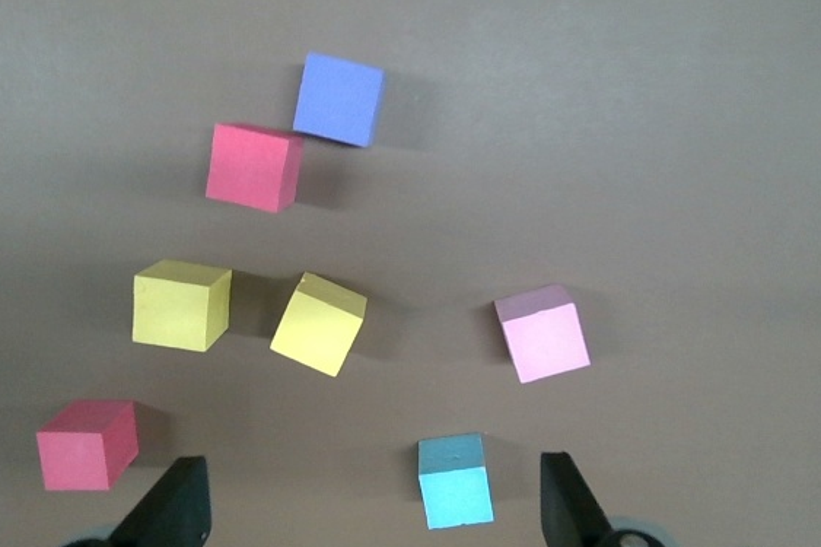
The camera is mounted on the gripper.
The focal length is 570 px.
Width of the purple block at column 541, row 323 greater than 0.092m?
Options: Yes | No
No
